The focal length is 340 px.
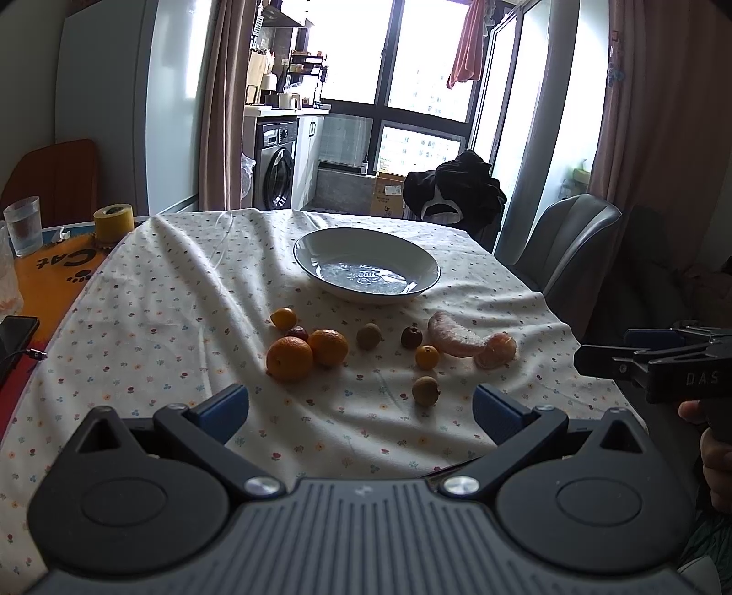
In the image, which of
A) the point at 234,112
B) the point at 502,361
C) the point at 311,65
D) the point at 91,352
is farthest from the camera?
the point at 311,65

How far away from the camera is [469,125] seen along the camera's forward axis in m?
2.584

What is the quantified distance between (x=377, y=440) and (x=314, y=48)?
330.2 centimetres

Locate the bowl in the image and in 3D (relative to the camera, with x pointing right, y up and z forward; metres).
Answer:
(366, 250), at (0.007, 0.088, 0.546)

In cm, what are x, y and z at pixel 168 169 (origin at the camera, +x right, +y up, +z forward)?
(-68.8, 48.1, 100.1)

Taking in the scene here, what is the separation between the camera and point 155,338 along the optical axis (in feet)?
1.055

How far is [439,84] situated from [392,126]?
593 millimetres

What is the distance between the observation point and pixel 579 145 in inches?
46.41

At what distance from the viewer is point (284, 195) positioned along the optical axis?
2.219m

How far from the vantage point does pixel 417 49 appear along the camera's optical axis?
2.304m

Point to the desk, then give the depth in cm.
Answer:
[160,311], 35.8 cm

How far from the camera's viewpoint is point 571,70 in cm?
98.2

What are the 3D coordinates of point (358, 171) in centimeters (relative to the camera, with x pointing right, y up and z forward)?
(-2.9, 123.7, 299.7)

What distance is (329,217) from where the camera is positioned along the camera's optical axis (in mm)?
706

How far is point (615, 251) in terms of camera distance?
121.7cm

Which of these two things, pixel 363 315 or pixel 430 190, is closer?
pixel 363 315

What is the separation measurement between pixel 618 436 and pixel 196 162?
1.458 meters

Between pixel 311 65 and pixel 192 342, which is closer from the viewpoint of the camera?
pixel 192 342

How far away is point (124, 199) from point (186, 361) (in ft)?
3.191
